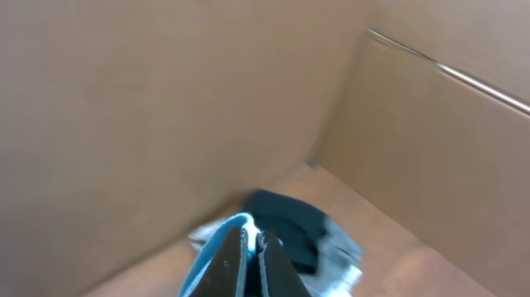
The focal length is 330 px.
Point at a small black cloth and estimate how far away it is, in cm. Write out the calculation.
Position in the image: (289, 218)
Endpoints: (262, 189), (317, 249)
Size in pixels = √((317 − 262)² + (249 − 189)²) = 81 px
Real size ≈ 18.6 cm
Depth = focal length × real size / size in pixels = 330 × 18.6 / 81 = 75.8 cm
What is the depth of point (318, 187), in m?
1.04
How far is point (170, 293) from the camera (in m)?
0.64
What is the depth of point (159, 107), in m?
0.47
